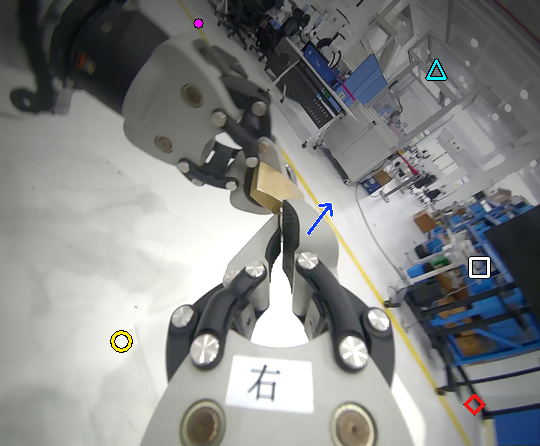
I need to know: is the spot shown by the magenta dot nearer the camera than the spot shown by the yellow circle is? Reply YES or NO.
NO.
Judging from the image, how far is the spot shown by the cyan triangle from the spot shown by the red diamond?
Roughly 4.50 meters.
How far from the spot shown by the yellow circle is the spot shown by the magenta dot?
Roughly 4.31 meters.
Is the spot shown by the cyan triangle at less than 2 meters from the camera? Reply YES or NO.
NO.
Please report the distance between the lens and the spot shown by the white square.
Roughly 2.32 meters.
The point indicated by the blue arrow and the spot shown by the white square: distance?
Roughly 2.01 meters.
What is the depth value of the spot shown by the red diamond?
Roughly 2.05 meters.
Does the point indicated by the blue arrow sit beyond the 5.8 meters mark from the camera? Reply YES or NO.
NO.
